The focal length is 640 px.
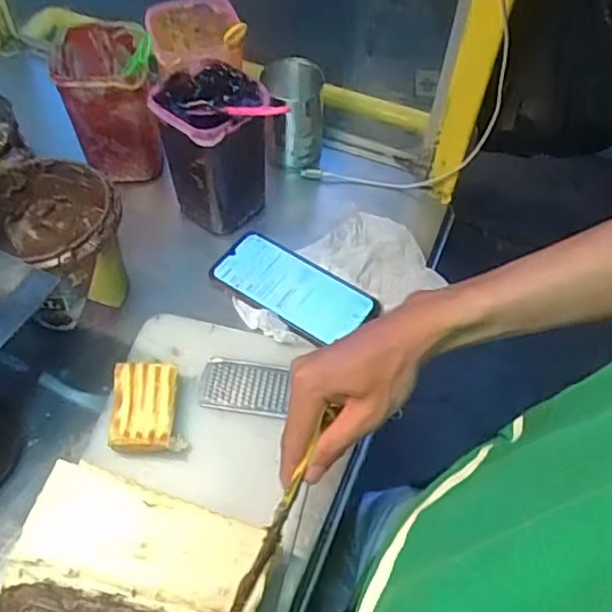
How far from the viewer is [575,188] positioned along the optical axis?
155.5 cm

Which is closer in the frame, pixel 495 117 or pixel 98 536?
pixel 98 536

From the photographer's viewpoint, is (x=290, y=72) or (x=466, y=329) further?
(x=290, y=72)

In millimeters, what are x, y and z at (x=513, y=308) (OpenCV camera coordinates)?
(140, 2, 432)

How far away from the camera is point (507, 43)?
0.588 meters

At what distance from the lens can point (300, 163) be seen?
30.41 inches

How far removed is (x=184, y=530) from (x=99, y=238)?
25.5 cm

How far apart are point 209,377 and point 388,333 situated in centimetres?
22.8

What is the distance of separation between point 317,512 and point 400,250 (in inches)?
11.16

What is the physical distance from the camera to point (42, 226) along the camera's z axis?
0.634 meters

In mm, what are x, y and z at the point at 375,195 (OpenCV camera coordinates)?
(84, -133, 765)

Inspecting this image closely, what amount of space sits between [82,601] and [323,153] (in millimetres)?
552

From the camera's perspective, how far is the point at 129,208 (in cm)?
73.4

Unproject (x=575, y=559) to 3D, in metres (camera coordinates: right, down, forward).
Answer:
(0.097, 0.092, 0.231)

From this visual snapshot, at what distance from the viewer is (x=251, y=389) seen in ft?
1.969

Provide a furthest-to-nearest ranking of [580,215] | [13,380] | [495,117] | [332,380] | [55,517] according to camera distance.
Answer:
[580,215] > [495,117] > [13,380] > [55,517] > [332,380]

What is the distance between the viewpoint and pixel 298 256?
689mm

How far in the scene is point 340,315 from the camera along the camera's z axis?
647 mm

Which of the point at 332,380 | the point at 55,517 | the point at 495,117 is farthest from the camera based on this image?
the point at 495,117

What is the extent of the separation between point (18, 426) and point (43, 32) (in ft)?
2.233

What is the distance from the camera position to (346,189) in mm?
766

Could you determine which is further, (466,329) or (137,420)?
(137,420)

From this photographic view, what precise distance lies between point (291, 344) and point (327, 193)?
0.728ft
